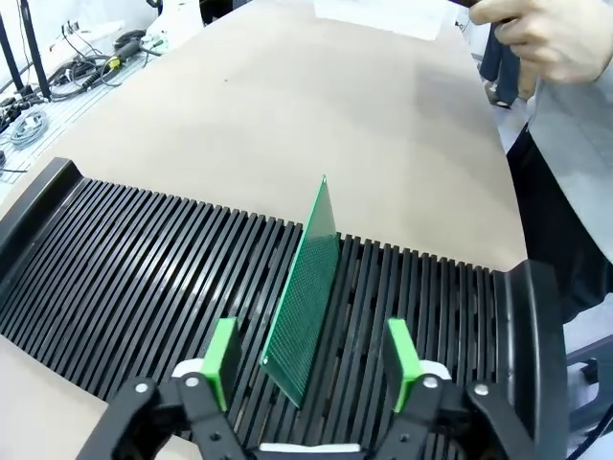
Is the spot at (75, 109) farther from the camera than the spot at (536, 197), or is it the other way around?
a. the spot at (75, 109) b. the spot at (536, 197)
a
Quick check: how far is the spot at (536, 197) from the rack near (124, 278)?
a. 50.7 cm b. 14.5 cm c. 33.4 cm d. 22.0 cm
a
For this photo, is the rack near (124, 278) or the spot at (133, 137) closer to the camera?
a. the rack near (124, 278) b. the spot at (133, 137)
a
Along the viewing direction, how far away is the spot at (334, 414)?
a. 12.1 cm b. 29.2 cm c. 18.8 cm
c
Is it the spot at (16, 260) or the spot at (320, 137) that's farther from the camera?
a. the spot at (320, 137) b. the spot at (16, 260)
a
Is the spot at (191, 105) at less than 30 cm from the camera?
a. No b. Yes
a
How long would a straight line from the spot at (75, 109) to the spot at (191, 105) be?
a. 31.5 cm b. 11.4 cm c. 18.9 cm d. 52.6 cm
d
